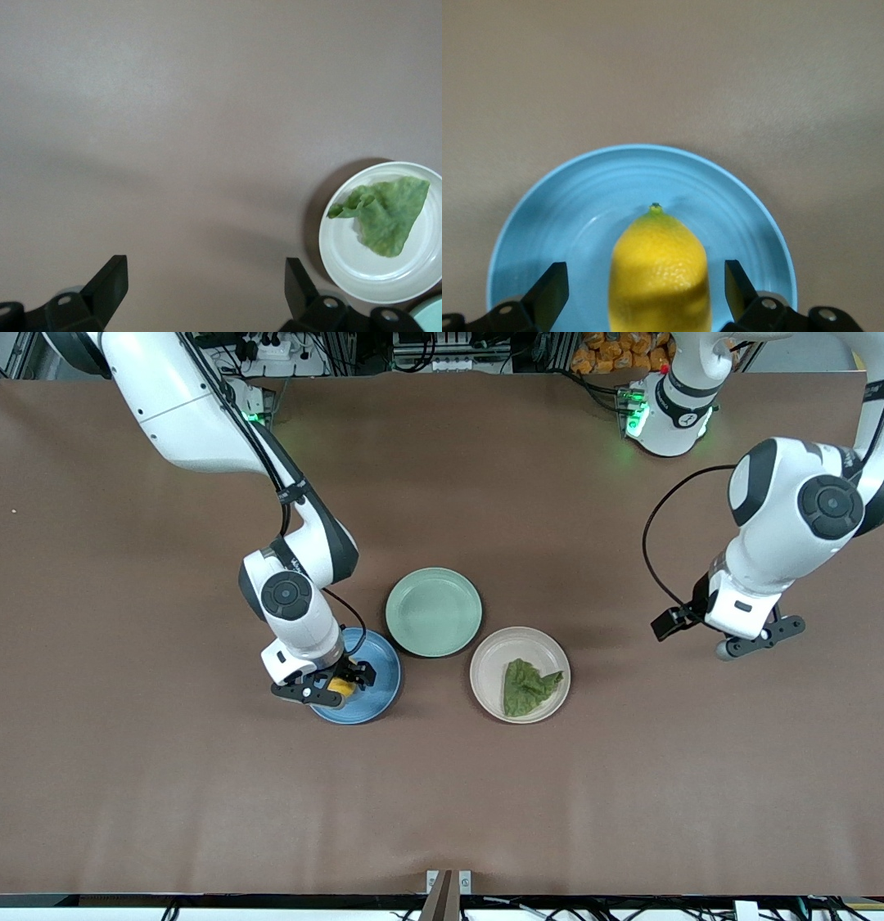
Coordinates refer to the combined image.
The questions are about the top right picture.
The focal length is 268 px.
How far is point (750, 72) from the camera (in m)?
0.190
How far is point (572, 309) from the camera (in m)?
0.188
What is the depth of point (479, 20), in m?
0.199
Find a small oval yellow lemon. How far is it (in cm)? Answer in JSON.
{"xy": [659, 273], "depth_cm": 13.4}
